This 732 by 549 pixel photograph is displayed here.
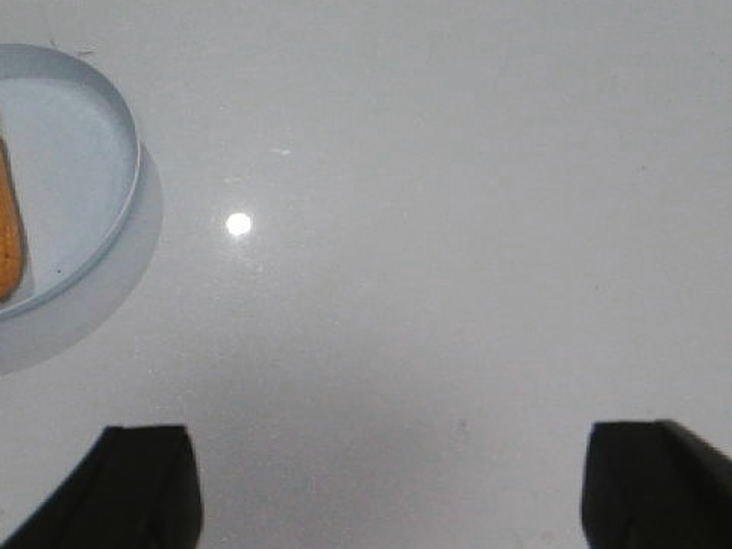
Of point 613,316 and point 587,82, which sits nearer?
point 613,316

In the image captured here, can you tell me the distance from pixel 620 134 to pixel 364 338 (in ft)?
0.652

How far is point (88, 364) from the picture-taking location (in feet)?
1.265

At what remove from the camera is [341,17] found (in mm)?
489

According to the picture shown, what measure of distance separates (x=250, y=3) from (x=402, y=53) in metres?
0.108

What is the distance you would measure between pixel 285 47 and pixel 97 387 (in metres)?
0.239

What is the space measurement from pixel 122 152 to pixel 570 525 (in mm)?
319

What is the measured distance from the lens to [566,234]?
1.357 ft

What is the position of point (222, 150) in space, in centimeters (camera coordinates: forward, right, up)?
(44.4, -8.5, 7.3)

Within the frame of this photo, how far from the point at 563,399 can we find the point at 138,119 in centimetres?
29.5

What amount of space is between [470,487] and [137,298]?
0.654ft

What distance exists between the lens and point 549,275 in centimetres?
40.2

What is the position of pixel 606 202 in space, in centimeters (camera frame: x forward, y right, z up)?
(42.2, 13.6, 4.1)

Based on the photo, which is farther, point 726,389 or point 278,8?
point 278,8

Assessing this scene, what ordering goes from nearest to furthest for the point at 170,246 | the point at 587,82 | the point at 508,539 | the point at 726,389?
the point at 508,539, the point at 726,389, the point at 170,246, the point at 587,82

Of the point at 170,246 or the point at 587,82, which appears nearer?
the point at 170,246

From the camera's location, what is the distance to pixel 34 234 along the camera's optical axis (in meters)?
0.420

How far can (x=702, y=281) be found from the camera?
15.72 inches

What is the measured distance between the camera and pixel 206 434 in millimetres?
368

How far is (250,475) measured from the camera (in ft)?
1.176

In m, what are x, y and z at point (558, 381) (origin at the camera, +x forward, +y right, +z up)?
(0.376, 0.097, -0.054)

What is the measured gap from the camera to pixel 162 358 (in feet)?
1.266

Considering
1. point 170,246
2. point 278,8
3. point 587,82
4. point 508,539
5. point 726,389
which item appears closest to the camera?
point 508,539
